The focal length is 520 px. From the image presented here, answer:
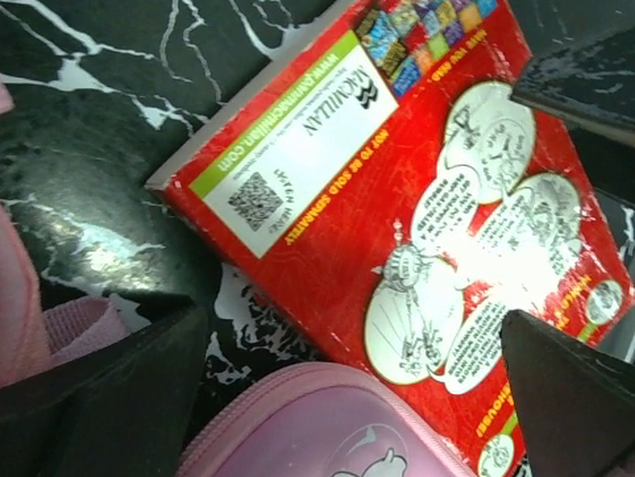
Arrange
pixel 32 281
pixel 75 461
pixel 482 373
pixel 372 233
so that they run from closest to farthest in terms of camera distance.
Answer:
pixel 75 461 → pixel 32 281 → pixel 372 233 → pixel 482 373

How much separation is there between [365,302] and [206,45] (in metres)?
0.09

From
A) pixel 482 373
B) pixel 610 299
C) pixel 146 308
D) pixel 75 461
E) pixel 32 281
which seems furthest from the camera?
pixel 610 299

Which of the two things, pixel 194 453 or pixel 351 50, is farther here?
pixel 351 50

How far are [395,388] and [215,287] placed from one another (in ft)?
0.24

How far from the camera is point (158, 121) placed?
0.475 ft

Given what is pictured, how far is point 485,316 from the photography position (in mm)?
201

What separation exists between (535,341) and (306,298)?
0.234 feet

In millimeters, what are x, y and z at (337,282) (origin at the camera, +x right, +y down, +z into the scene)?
(7, 14, 167)

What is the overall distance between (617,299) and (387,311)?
0.450ft

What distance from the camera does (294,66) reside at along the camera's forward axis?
155mm

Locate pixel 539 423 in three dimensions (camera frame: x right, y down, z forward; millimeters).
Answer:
(50, 42, 111)

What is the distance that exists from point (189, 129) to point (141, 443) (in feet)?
0.28

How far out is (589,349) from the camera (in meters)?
0.10

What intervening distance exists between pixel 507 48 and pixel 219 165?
11.9 centimetres

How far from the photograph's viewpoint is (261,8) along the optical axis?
157 millimetres

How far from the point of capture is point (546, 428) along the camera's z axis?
107 mm

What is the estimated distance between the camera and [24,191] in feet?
0.42

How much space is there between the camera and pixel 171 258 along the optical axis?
15.1 cm

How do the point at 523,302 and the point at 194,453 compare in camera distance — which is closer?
the point at 194,453

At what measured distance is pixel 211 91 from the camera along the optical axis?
0.15m

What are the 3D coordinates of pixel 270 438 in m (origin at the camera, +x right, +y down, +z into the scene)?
(-0.012, 0.052, 0.133)

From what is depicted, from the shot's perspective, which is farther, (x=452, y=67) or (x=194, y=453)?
(x=452, y=67)
